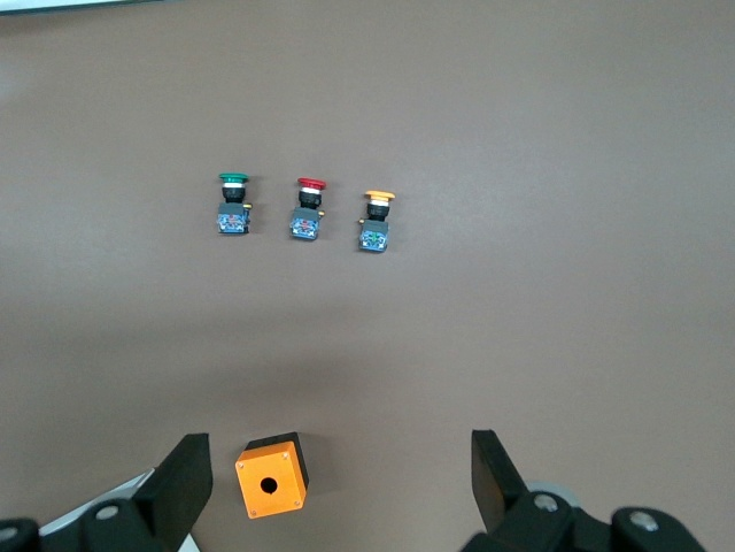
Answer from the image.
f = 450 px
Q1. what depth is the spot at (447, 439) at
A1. about 622 millimetres

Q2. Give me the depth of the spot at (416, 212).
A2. about 599 millimetres

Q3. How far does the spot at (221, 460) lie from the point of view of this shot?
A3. about 628 millimetres

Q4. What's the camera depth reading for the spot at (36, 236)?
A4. about 606 millimetres

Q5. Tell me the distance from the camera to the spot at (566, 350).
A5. about 610 millimetres

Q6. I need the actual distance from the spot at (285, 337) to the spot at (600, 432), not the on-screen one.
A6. about 460 millimetres

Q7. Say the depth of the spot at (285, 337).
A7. about 614 millimetres

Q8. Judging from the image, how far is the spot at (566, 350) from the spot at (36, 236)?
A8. about 748 millimetres

